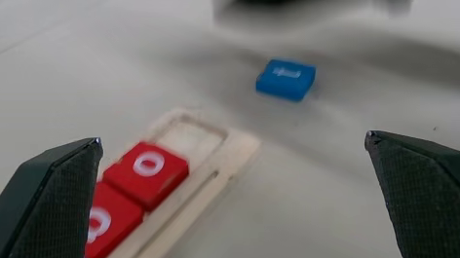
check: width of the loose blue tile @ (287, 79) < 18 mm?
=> No.
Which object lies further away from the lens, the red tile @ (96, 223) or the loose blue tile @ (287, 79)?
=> The loose blue tile.
